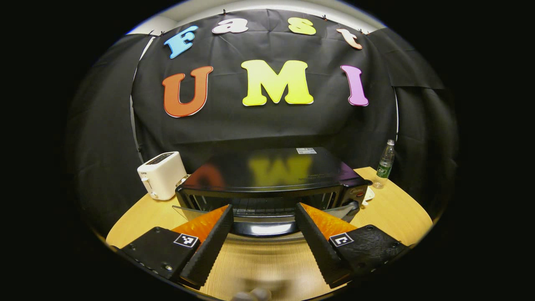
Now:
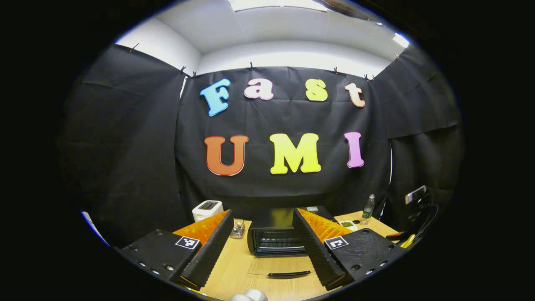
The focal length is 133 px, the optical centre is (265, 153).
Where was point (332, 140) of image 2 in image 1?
[326, 71]
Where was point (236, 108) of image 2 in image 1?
[201, 44]
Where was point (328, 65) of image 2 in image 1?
[316, 14]
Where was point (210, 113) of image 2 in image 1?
[172, 56]
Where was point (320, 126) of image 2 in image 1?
[308, 55]
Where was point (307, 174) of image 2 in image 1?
[295, 108]
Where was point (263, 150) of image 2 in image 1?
[232, 79]
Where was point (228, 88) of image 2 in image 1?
[195, 32]
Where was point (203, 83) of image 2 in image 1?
[170, 36]
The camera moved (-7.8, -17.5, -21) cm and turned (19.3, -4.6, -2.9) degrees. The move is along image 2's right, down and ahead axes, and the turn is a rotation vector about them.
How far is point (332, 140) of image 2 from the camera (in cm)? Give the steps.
In image 1: (326, 71)
Lens distortion: too large to triangulate
Estimated depth ≈ 82.0 cm
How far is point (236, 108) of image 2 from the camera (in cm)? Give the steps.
In image 1: (201, 44)
Lens distortion: too large to triangulate
Estimated depth ≈ 88.1 cm
